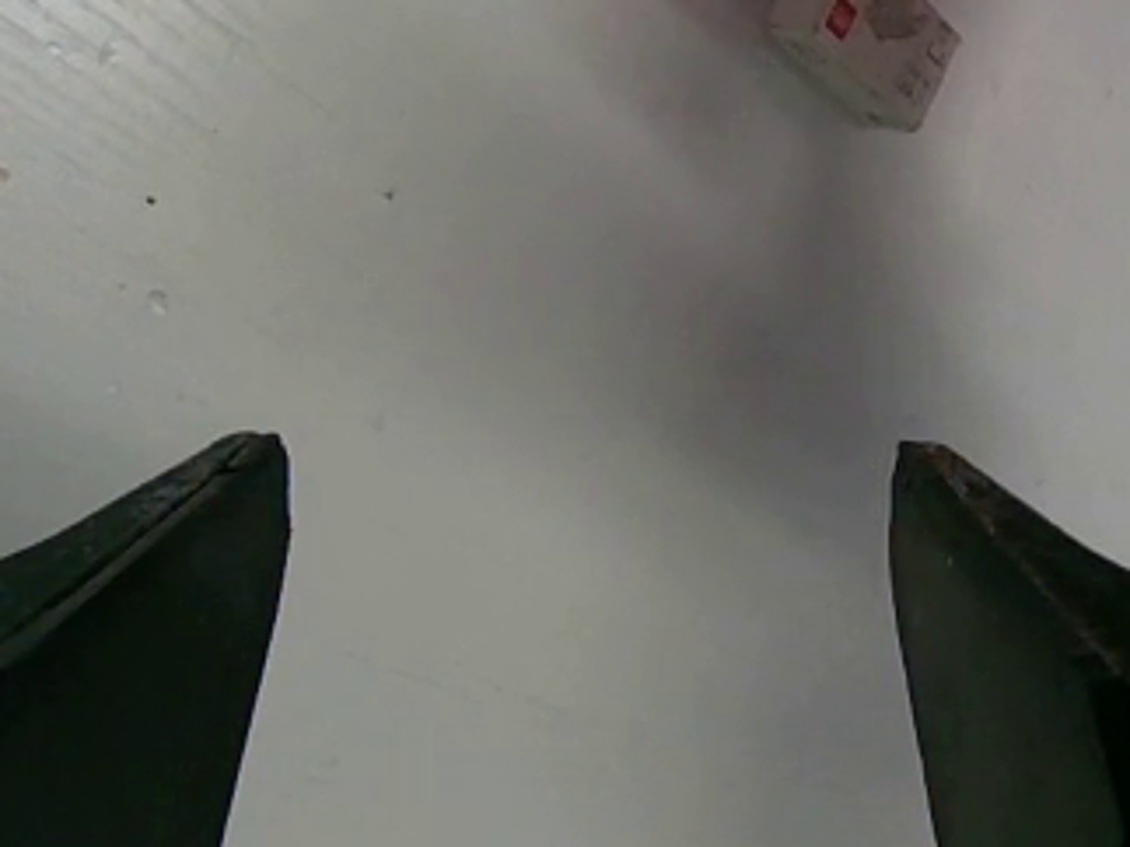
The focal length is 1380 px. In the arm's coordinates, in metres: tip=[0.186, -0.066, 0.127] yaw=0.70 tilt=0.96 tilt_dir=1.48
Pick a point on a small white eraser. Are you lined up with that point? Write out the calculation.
Small white eraser: at (865, 29)
Going straight down, the gripper lands at: (98, 279)
Offset right in the image ≈ 0.182 m
Offset up in the image ≈ 0.033 m
Image right, in the arm's axes = (cos(yaw), sin(yaw)) = (cos(0.70), sin(0.70)) = (0.765, 0.644)
Image up, in the arm's axes = (-sin(yaw), cos(yaw)) = (-0.644, 0.765)
Move = offset right × image right + offset up × image up = 0.182 × (0.765, 0.644) + 0.033 × (-0.644, 0.765) = (0.118, 0.142) m
Goal = tip + move = (0.186, -0.066) + (0.118, 0.142) = (0.304, 0.076) m
Length of the move = √(0.118² + 0.142²) = 0.185 m
Lined up (within 0.02 m)? 0.185 ≥ 0.02, so no
